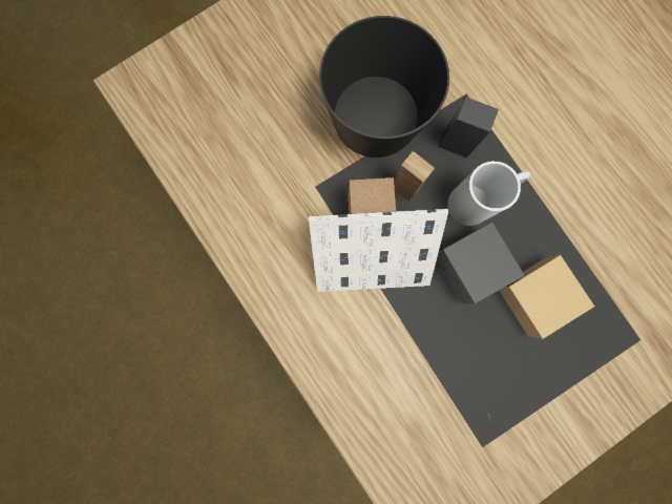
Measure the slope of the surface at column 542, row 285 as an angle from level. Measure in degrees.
0
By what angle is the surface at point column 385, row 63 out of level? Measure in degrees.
81
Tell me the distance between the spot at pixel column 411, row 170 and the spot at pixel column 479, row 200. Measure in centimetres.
16.2
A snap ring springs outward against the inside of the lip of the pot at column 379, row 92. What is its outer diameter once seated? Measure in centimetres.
16.6
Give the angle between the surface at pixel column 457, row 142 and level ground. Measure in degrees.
90
